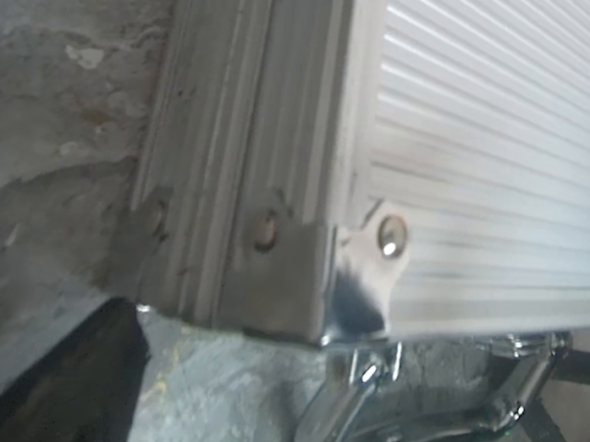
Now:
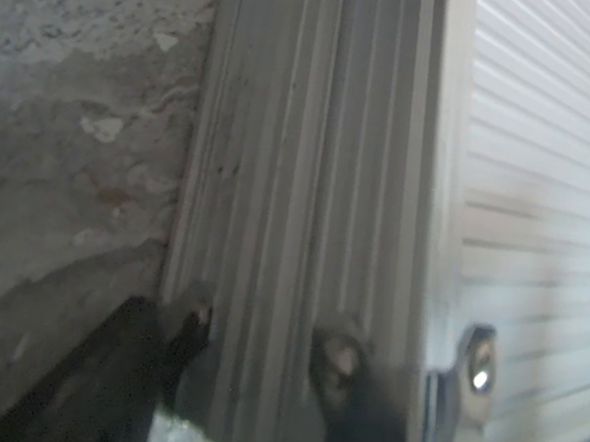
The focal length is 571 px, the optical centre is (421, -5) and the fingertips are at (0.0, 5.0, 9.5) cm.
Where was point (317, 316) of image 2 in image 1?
[250, 196]
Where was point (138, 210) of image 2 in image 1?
[117, 130]
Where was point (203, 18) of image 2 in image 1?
out of view
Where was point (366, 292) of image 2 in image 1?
[289, 170]
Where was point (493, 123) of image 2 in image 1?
[415, 38]
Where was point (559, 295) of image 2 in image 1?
[488, 202]
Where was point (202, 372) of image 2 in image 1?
[159, 257]
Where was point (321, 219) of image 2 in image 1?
[266, 119]
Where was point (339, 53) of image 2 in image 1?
out of view
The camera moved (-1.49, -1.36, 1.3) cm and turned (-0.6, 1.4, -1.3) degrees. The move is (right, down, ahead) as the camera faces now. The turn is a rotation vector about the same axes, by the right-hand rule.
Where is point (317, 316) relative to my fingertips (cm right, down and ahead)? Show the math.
Same point in image 1: (250, 196)
Lens distortion: small
Without the rotation = (250, 196) rotated by (0.6, -1.4, 1.3) degrees = (231, 187)
Disparity in y = 187 - 316 = -129 px
Pixels from centre = 187 - (-5) = 192 px
Depth = (focal length · move down - pixels from centre · move ahead) / disparity = (571 · (-1.36) - 192 · 1.3) / (-129) = (-776.56 - 249.6) / (-129) = -1026.16 / (-129) = 8.0 cm
Right of the camera ≈ -1.5 cm
Down from the camera ≈ 4.2 cm
Offset = (right, down, depth) - fingertips = (-1.5, 4.2, 8.0) - (0.0, 5.0, 9.5) = (-1.5, -0.8, -1.5) cm
Would closing now pinch that exact spot? maybe
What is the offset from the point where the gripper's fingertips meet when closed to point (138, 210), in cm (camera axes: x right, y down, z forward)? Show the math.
Same point in image 1: (117, 130)
Lens distortion: small
Without the rotation = (117, 130) rotated by (0.6, -1.4, 1.3) degrees = (97, 118)
Disparity in y = 118 - 210 = -92 px
Pixels from centre = 118 - (-5) = 123 px
Depth = (focal length · move down - pixels from centre · move ahead) / disparity = (571 · (-1.36) - 123 · 1.3) / (-92) = (-776.56 - 159.9) / (-92) = -936.46 / (-92) = 10.2 cm
Right of the camera ≈ -5.1 cm
Down from the camera ≈ 3.6 cm
Offset = (right, down, depth) - fingertips = (-5.1, 3.6, 10.2) - (0.0, 5.0, 9.5) = (-5.1, -1.4, 0.7) cm
Would closing now pinch that exact spot? no
